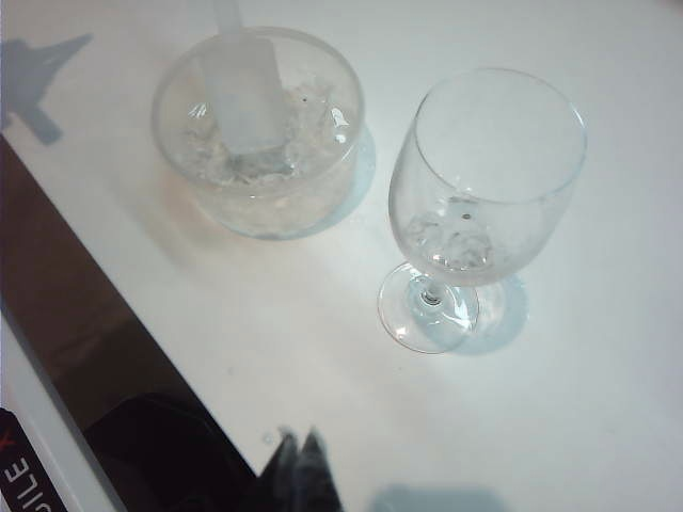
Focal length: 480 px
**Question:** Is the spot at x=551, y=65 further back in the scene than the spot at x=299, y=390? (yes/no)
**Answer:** yes

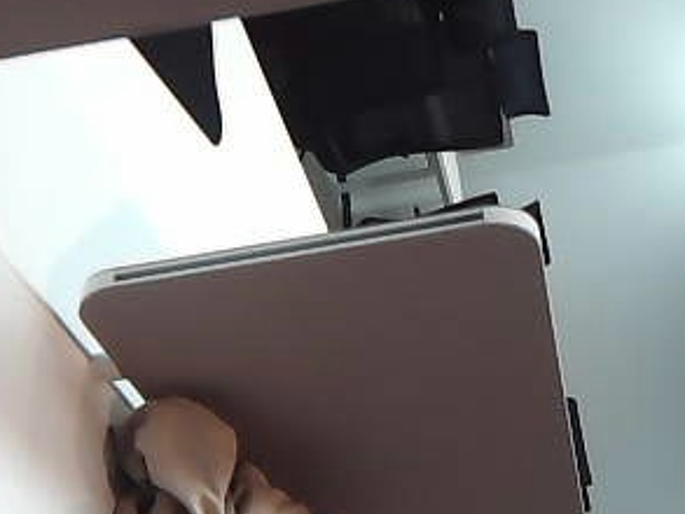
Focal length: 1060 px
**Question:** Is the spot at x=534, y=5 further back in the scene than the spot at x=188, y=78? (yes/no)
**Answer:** yes

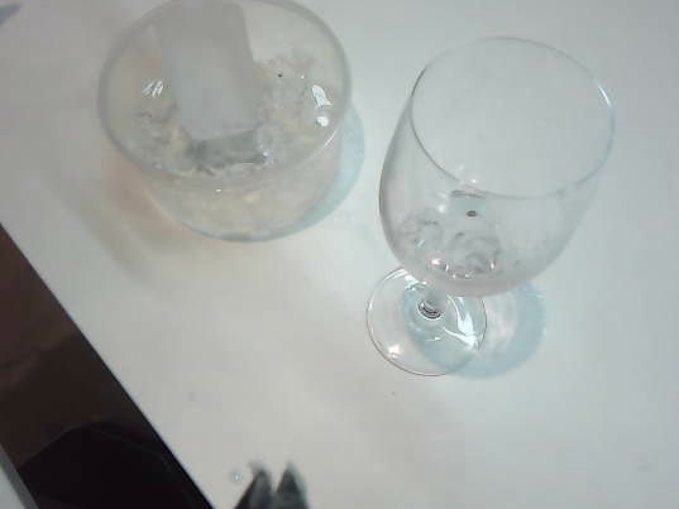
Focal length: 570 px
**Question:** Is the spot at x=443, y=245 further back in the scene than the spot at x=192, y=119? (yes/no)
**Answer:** no

